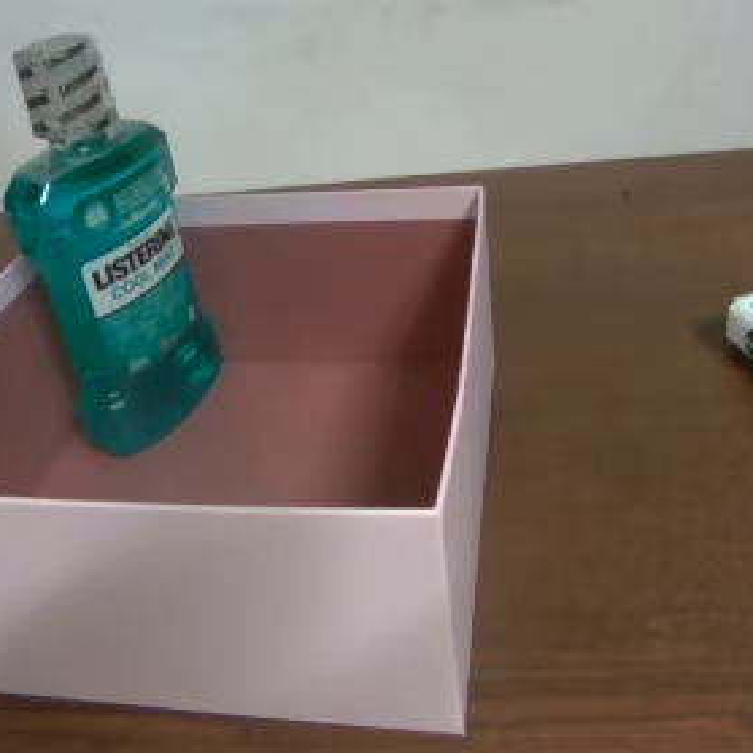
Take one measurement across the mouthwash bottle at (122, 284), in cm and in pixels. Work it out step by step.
Actual size ≈ 17.7 cm
Endpoints: (41, 41), (171, 430)
Size in pixels = √((171 - 41)² + (430 - 41)²) = 410 px
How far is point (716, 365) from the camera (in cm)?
40.1
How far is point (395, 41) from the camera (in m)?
0.593
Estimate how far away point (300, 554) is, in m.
0.223
